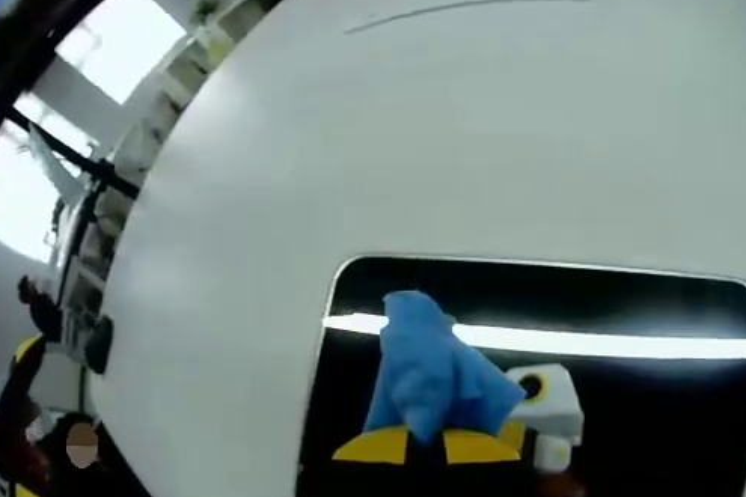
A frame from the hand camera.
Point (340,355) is 0.00 metres above the table.
